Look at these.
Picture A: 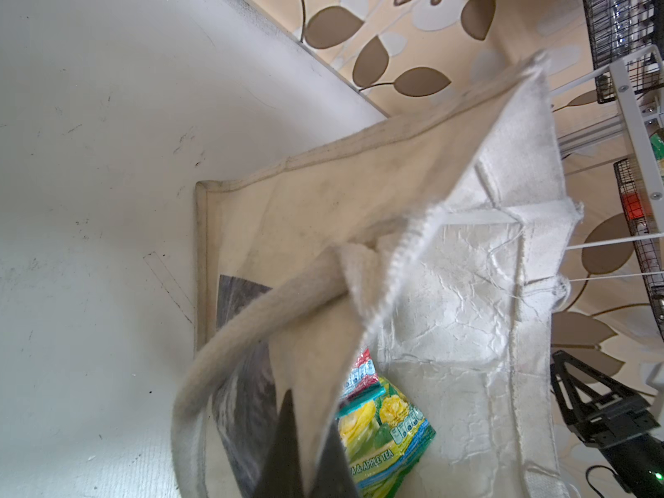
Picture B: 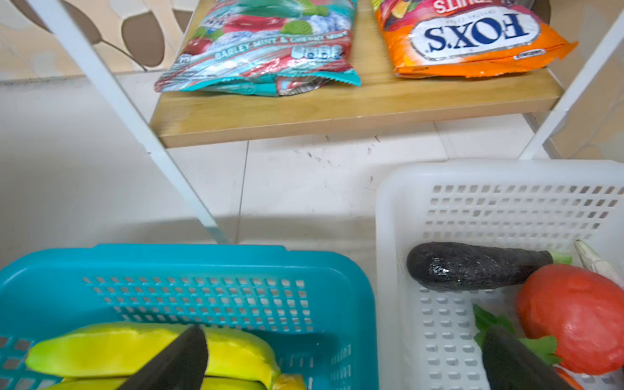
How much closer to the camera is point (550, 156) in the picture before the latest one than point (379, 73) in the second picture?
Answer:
6.2 cm
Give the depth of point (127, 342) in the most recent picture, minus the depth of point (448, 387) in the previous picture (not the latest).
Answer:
-6.7 cm
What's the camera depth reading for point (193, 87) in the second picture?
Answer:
about 18.5 cm
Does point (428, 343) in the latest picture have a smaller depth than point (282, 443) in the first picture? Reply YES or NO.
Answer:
NO
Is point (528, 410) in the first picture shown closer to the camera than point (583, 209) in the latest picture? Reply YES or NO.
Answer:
NO
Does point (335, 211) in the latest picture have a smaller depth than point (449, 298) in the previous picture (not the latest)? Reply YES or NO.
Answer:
NO
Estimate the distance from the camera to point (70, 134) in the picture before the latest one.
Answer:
about 23.1 cm
